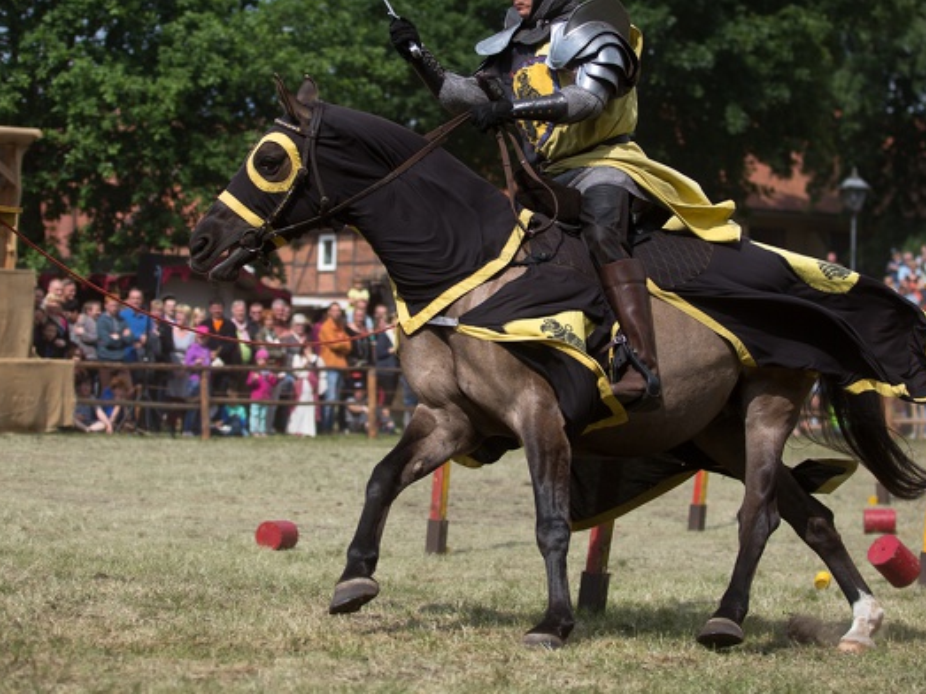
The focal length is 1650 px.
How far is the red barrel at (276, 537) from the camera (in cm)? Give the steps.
Edges: (254, 535), (299, 535)
Physical size ≈ 26.2 cm
Size in the image = 299 - 254 = 45 px
Distance from the camera = focal length × physical size / size in the image = 1650 × 26.2 / 45 = 960.7 cm
